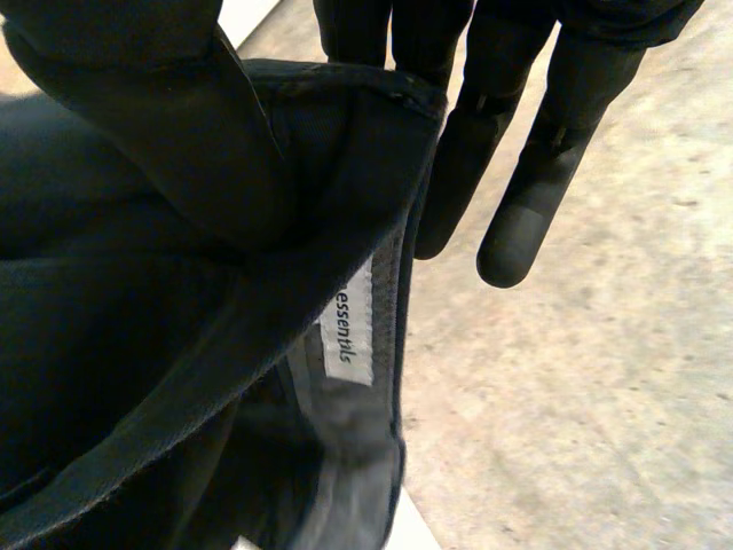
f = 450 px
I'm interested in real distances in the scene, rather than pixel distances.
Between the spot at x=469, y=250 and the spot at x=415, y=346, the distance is 0.18m.
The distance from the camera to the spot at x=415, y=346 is 0.74m.
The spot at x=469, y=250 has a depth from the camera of 0.73m.
